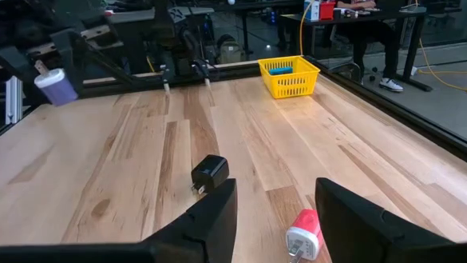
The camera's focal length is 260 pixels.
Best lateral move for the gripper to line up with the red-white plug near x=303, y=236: right.
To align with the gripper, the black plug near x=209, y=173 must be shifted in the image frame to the right.
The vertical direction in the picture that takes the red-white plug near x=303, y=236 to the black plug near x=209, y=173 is up.
